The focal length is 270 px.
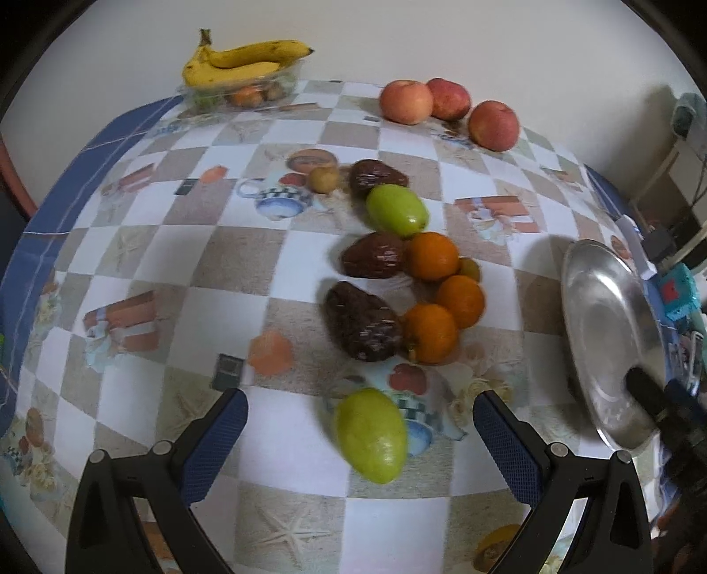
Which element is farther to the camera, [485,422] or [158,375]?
[158,375]

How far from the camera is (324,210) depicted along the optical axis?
8.51 inches

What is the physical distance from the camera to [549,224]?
24.3 cm

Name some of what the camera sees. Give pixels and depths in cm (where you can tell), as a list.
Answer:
- desk (154, 230): 19.3 cm
- green mango (372, 435): 12.3 cm
- small brownish round fruit (323, 179): 20.7 cm
- clear plastic container (283, 82)

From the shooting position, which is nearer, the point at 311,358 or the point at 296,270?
the point at 311,358

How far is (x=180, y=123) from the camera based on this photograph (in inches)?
10.83

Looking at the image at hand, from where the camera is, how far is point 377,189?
7.57 inches

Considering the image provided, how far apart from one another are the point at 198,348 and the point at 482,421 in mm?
171

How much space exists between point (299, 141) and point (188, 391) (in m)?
0.264

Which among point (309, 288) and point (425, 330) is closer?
point (425, 330)

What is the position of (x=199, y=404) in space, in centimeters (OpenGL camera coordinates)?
(-10.1, -6.0, -14.4)

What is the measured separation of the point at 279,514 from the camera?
12.3 cm

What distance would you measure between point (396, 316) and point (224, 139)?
0.293 meters

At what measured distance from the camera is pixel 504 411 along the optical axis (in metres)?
0.086

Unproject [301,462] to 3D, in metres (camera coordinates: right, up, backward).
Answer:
(-0.033, -0.089, -0.139)

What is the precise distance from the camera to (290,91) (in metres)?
0.312

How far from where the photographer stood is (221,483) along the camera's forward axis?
12.6cm

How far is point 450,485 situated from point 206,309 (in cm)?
20.2
